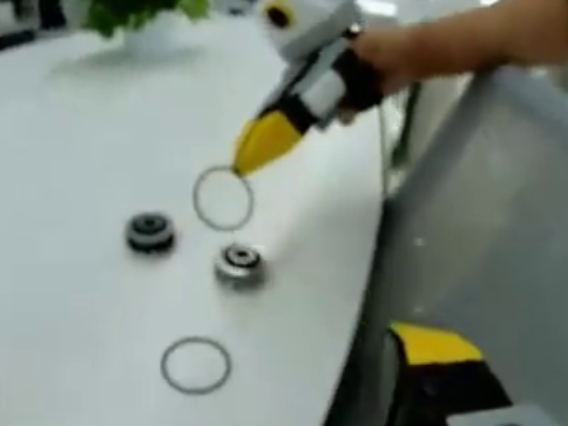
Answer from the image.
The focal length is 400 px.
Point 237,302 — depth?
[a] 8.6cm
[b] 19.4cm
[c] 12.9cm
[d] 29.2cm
[d]

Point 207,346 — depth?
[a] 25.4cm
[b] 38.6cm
[a]

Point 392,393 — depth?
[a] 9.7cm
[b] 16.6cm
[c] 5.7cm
[a]

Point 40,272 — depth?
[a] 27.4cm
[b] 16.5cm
[a]

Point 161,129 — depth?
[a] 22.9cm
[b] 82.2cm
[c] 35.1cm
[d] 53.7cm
[d]

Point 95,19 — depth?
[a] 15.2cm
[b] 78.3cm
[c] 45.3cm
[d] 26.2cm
[b]

